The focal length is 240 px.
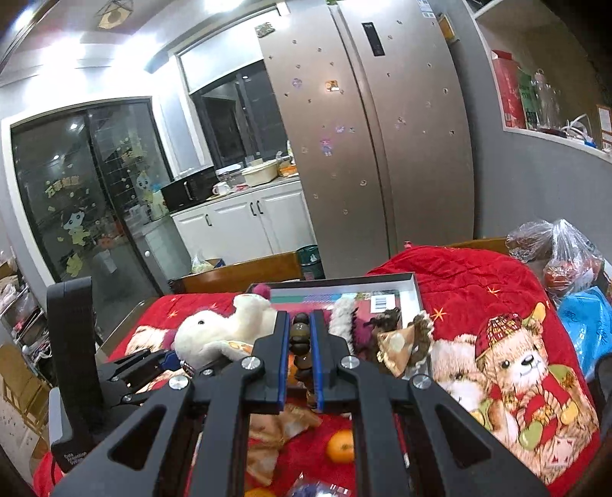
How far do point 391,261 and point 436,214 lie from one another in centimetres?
81.0

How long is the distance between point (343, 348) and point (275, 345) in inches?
1.10

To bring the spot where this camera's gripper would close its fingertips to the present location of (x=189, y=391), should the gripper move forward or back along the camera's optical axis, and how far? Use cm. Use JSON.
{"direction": "back", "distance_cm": 6.8}

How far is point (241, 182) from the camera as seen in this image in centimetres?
190.0

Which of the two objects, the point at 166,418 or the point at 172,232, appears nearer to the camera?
the point at 166,418

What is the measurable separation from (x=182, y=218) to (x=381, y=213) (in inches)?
66.44

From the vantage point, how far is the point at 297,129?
1.005 m

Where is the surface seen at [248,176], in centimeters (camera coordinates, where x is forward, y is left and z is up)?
(169.1, 39.3, 60.1)

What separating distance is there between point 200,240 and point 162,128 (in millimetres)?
1268

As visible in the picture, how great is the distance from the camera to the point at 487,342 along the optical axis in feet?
0.757

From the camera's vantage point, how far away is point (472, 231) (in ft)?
3.376

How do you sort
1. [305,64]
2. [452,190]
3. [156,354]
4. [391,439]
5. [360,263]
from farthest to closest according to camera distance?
1. [360,263]
2. [452,190]
3. [305,64]
4. [156,354]
5. [391,439]

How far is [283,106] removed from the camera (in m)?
0.956

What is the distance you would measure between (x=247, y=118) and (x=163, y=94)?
1.016 metres

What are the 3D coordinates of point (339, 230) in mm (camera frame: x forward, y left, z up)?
(1237, -207, 132)

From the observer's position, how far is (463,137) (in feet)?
2.652

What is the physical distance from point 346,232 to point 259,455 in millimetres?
1142

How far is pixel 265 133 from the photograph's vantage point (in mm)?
1852

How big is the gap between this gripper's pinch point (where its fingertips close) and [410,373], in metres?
0.190

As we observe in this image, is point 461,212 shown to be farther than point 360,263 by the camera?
No

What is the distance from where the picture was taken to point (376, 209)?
112.6 cm

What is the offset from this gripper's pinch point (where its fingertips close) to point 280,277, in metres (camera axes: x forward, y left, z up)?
(0.501, 0.054, -0.024)

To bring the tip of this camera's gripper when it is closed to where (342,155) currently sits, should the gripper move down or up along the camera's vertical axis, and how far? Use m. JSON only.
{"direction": "up", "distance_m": 0.503}

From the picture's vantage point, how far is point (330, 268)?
138.3cm

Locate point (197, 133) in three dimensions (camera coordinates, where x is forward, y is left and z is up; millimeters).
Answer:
(1871, 981, 1162)

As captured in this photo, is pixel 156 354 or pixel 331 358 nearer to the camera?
pixel 331 358

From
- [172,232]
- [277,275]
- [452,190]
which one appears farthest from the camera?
[172,232]
